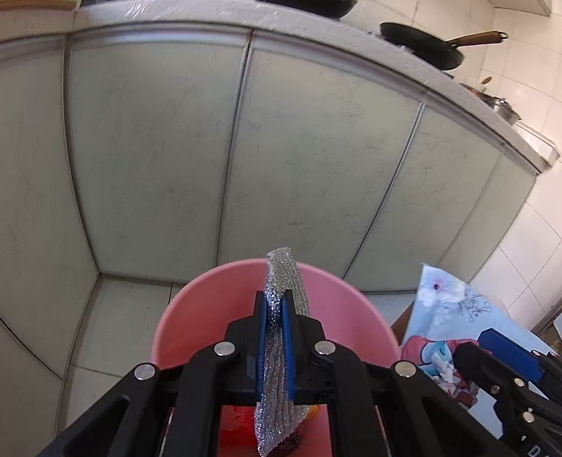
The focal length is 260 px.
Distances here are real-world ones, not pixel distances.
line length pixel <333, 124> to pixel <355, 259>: 42.3 cm.
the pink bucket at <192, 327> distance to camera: 24.4 cm.
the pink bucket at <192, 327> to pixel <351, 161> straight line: 47.3 cm.
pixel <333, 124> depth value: 49.8 cm.
